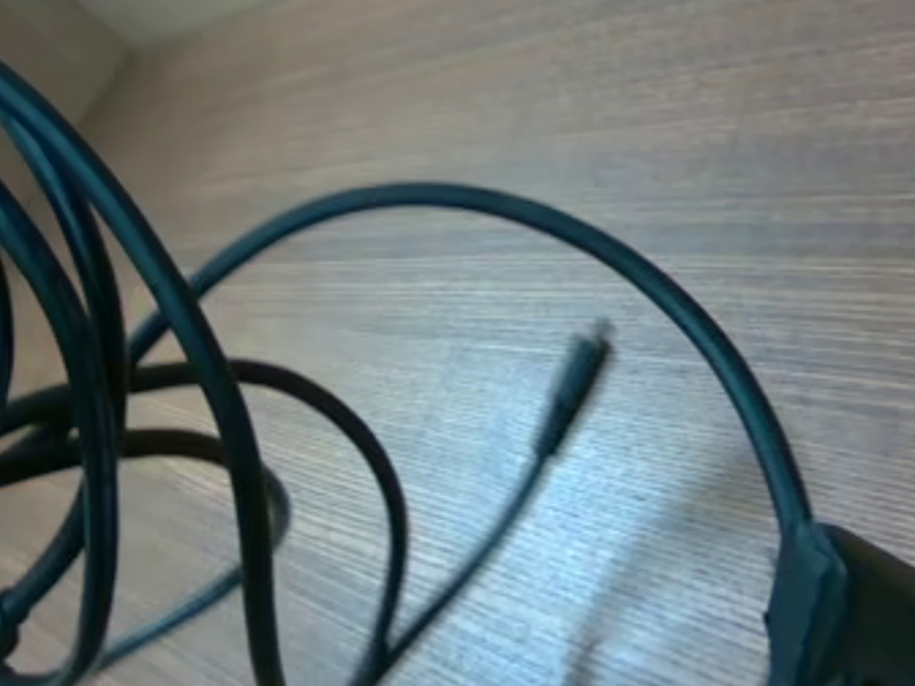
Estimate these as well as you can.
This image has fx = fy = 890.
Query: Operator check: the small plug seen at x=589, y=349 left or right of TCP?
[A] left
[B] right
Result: B
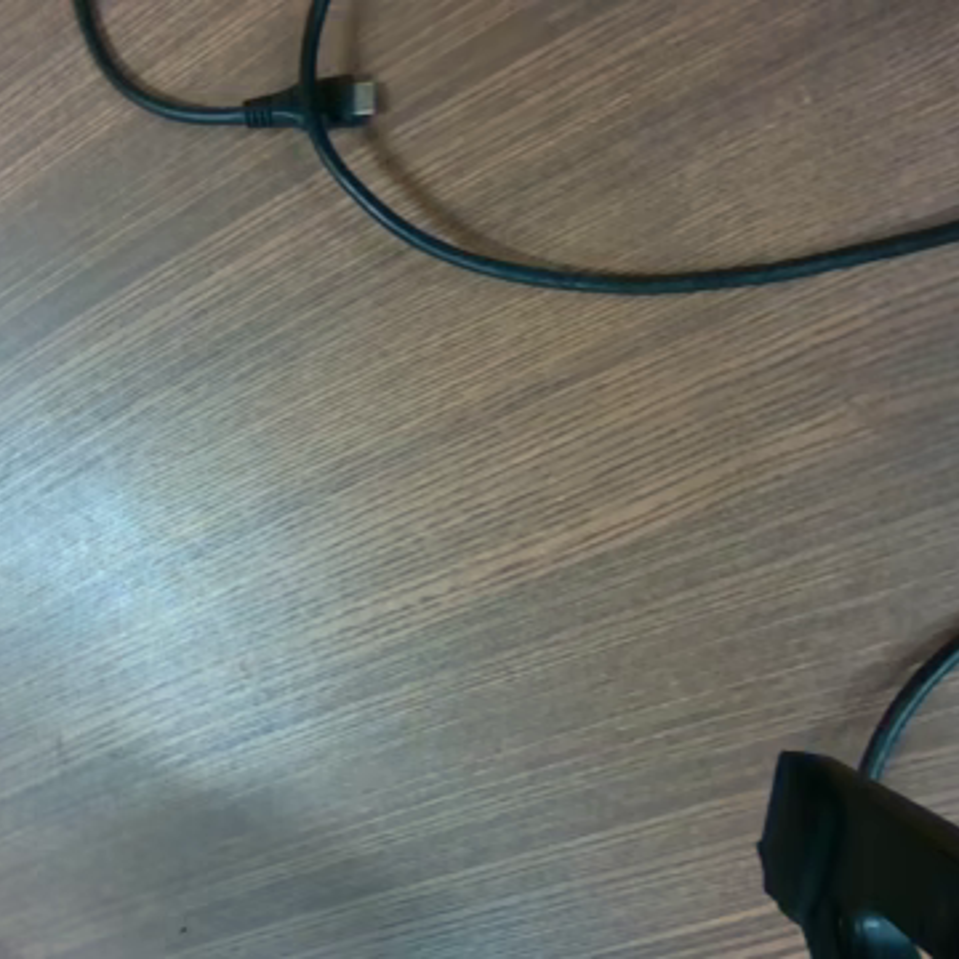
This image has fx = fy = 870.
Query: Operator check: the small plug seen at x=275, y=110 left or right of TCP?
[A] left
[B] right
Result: A
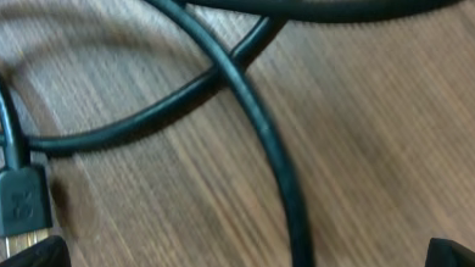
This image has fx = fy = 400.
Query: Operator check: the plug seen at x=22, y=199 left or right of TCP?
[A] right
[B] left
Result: B
